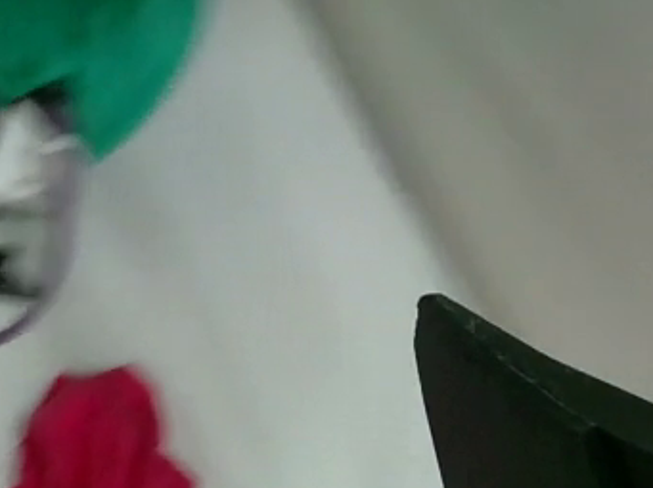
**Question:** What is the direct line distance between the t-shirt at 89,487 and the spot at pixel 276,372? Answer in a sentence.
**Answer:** distance from the t-shirt at 89,487 to the spot at pixel 276,372 is roughly 8.4 inches

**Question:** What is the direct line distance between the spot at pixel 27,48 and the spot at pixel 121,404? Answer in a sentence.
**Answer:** distance from the spot at pixel 27,48 to the spot at pixel 121,404 is roughly 12.7 inches

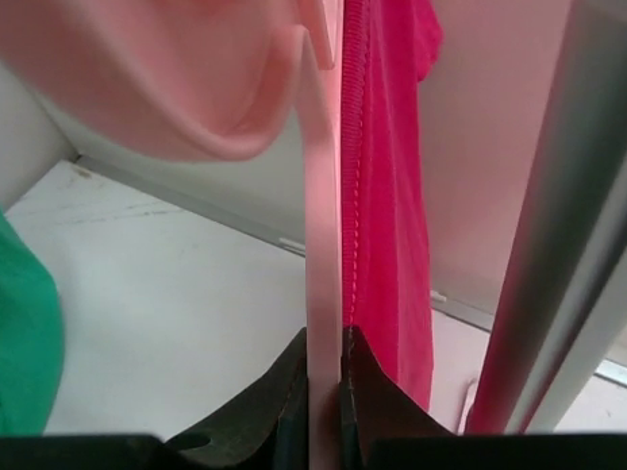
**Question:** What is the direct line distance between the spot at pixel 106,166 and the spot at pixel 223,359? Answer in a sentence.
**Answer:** distance from the spot at pixel 106,166 to the spot at pixel 223,359 is roughly 15.6 inches

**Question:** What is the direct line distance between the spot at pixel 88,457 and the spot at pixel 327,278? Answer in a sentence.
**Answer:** distance from the spot at pixel 88,457 to the spot at pixel 327,278 is roughly 3.3 inches

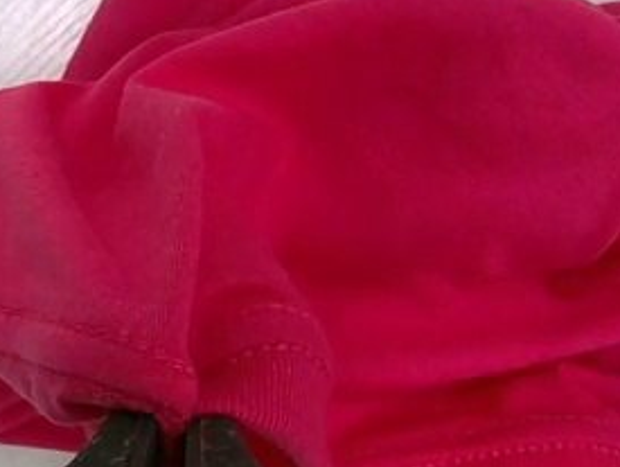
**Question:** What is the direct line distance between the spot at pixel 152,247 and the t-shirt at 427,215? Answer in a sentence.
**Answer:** distance from the spot at pixel 152,247 to the t-shirt at 427,215 is roughly 2.6 inches

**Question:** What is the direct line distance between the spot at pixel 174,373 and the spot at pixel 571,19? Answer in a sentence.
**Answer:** distance from the spot at pixel 174,373 to the spot at pixel 571,19 is roughly 4.6 inches

